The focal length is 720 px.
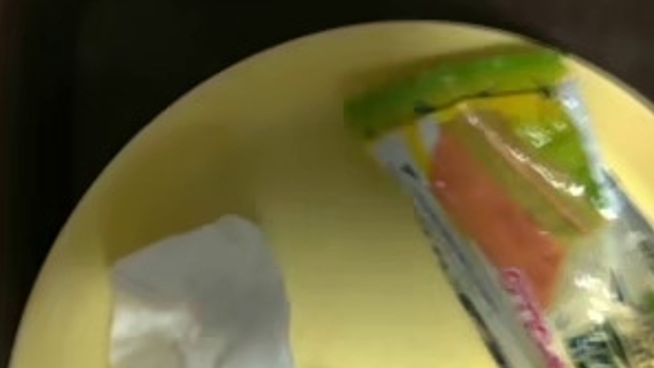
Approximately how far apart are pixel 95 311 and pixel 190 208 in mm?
31

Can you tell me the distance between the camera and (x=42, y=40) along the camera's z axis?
172mm

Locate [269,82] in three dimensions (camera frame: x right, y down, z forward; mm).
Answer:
(-12, -22, 161)

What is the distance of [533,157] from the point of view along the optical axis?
0.17 m

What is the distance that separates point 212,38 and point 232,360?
81mm

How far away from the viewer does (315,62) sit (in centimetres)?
16.4

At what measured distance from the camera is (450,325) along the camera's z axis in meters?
0.18

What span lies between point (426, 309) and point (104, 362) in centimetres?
7.7

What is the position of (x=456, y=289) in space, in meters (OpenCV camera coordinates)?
(0.032, 0.026, 0.175)

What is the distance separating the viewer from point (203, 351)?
146 mm

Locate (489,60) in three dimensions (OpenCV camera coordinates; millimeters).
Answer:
(38, -28, 168)

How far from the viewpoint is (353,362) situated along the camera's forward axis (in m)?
0.17

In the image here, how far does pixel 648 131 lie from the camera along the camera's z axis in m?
0.17

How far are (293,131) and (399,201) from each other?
0.03 m

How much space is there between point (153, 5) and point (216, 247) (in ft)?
0.23

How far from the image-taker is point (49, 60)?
0.17 meters

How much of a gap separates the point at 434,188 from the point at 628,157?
0.169ft

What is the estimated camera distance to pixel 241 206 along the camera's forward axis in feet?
0.56
